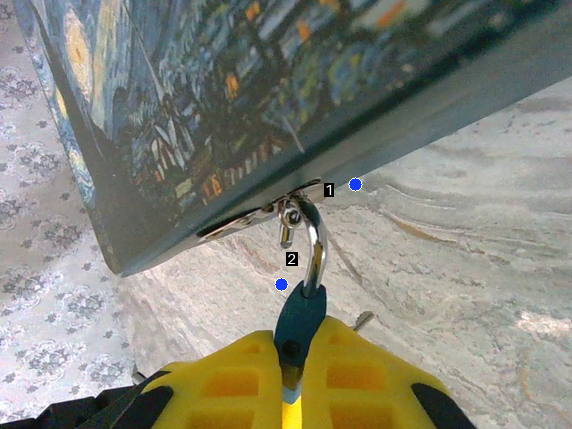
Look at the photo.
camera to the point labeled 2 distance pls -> about 18.4 centimetres
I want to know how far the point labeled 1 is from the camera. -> about 13.1 centimetres
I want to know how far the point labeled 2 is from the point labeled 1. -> about 7.7 centimetres
